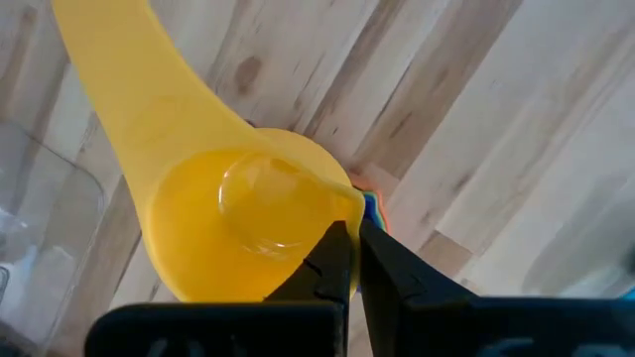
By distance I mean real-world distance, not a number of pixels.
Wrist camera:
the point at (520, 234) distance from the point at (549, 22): 15.6 cm.
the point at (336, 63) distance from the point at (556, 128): 17.0 cm.
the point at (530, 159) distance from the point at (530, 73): 6.2 cm.
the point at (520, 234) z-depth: 25.1 cm.
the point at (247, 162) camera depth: 12.0 cm.
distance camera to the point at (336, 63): 25.3 cm.
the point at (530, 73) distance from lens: 23.0 cm.
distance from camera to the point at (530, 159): 24.0 cm.
